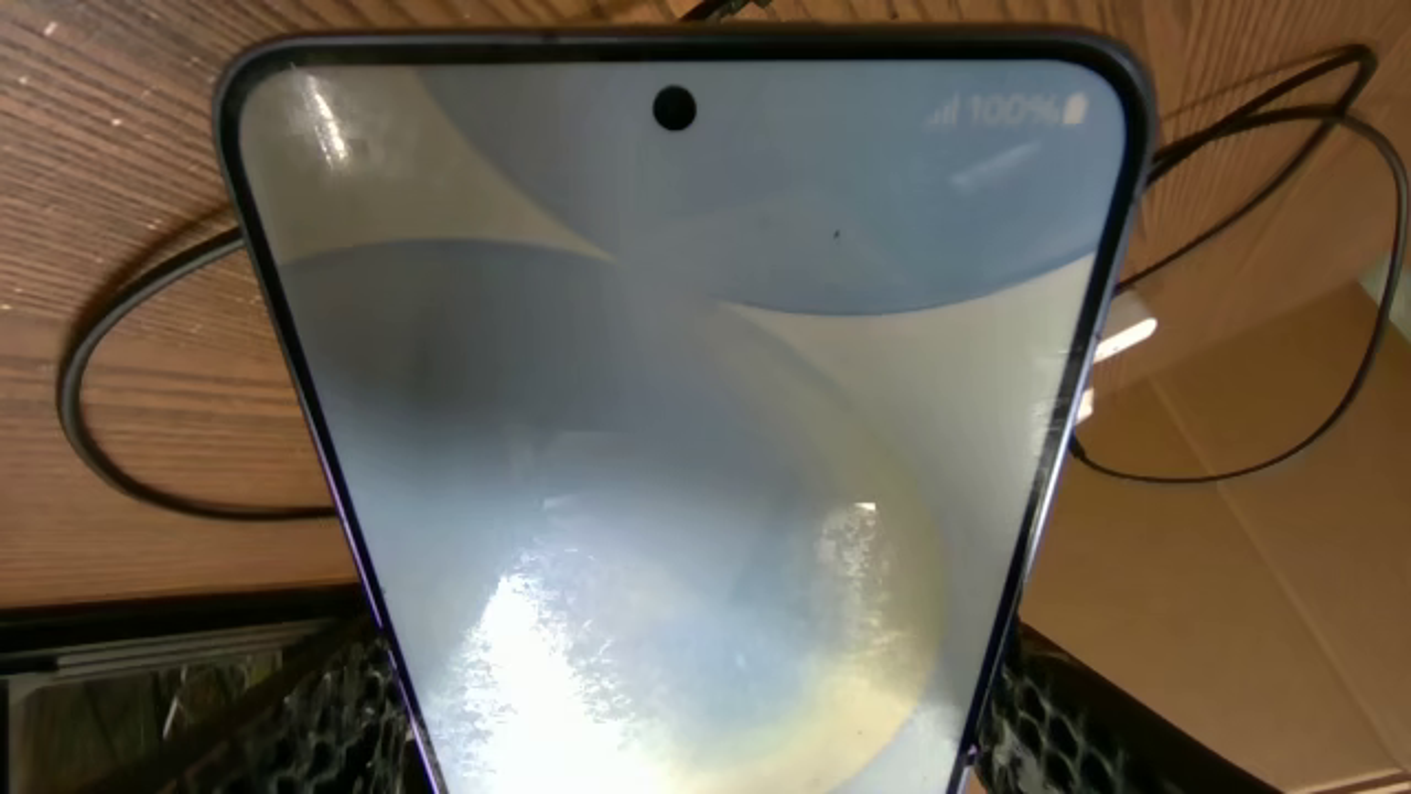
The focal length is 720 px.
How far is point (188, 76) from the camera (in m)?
0.131
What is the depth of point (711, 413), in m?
0.068
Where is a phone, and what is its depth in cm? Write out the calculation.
Pixel: (684, 442)
Opposite edges: (307, 410), (1074, 410)
Span in pixels = 1074 - 307 = 767 px
Physical span ≈ 7.3 cm
Depth = focal length · physical span / span in pixels = 720 · 7.3 / 767 = 6.9 cm
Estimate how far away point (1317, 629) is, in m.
0.705
